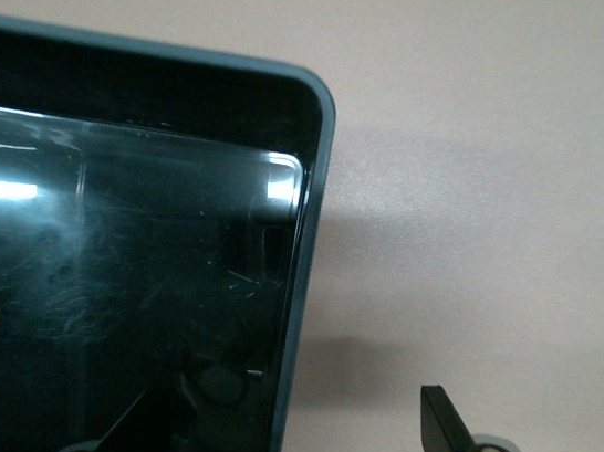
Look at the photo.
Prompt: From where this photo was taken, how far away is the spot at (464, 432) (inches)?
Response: about 4.4 in

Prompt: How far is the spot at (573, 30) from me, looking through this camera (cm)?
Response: about 21.2 cm

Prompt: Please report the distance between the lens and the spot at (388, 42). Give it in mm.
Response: about 216 mm

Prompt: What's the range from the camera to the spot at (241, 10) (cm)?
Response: about 22.0 cm

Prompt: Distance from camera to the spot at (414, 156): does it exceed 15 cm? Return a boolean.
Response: true

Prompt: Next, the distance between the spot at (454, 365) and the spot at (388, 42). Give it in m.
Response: about 0.168 m

